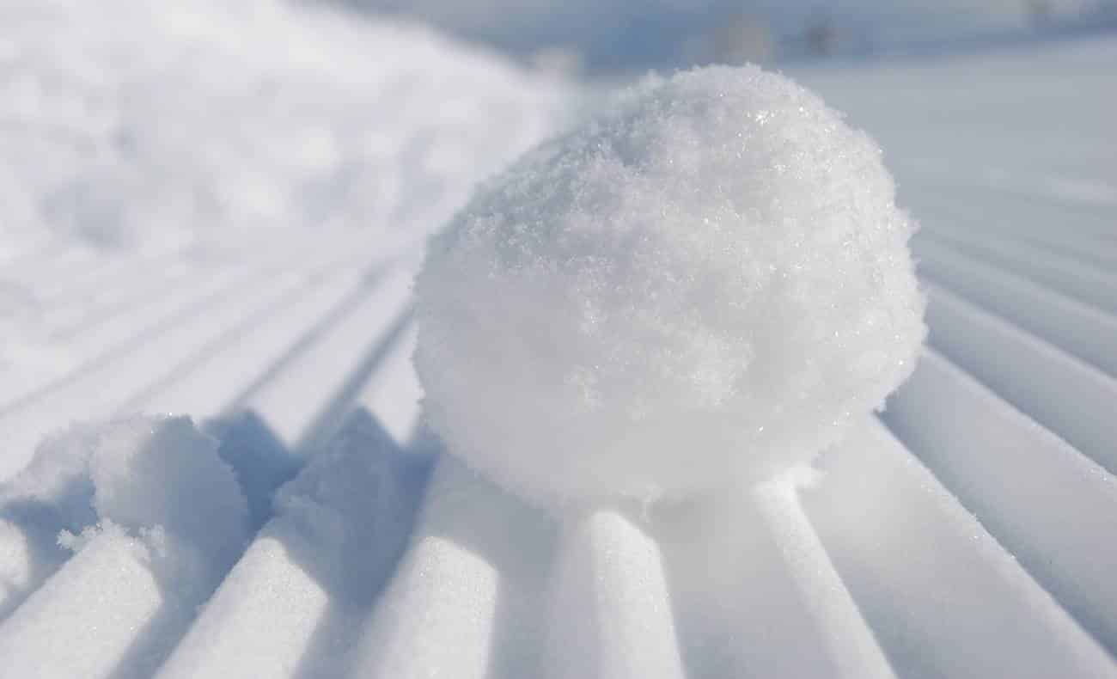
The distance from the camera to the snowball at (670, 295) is 21.2 centimetres.
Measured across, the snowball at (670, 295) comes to 9.0 centimetres.
